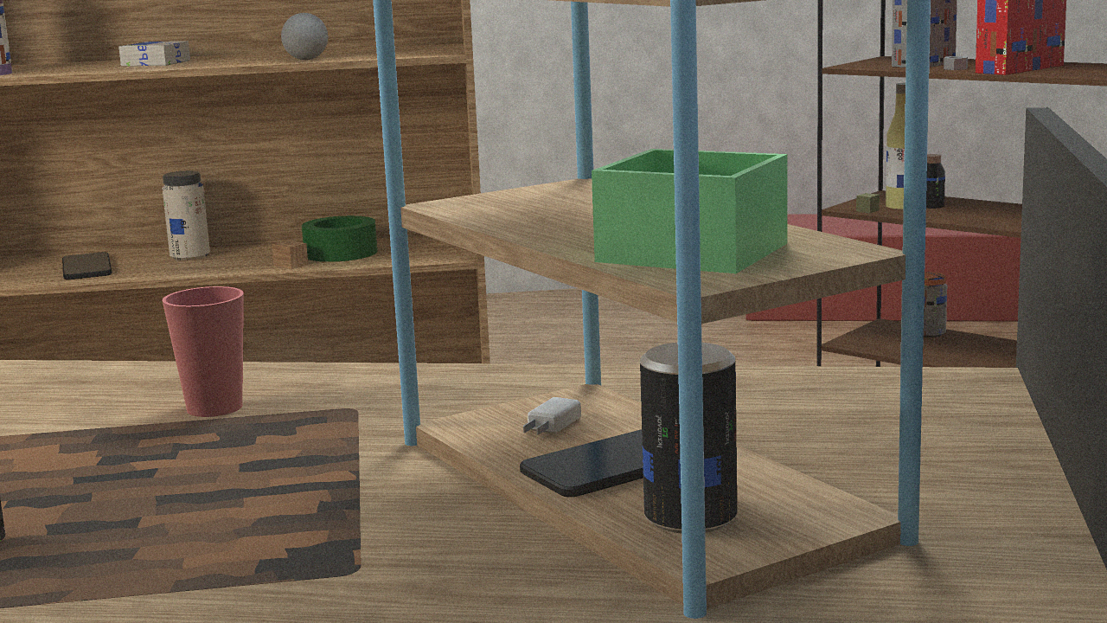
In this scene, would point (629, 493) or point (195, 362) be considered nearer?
point (629, 493)

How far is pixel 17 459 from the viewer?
130.3 cm

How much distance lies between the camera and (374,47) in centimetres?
235.0

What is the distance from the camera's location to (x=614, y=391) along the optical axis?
4.464ft

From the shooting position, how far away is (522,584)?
3.343ft

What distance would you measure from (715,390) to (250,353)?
1563mm

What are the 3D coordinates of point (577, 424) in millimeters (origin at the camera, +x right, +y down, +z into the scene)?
(20, 96, 1278)

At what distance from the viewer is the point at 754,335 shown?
400.6cm

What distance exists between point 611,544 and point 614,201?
0.238 m

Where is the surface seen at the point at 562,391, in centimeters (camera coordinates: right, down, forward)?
(0.8, 7.3, 136.7)

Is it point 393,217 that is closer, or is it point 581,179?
point 393,217

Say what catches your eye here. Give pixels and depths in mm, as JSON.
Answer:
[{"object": "charger", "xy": [553, 415], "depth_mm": 1253}, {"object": "can", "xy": [667, 436], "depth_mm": 1029}]

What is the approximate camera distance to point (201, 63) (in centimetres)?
220.7

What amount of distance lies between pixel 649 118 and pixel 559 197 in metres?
3.259

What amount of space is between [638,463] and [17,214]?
1.543 m

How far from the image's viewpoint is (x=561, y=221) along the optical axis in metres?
1.155

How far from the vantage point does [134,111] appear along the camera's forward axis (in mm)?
2348

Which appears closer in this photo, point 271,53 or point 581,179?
point 581,179
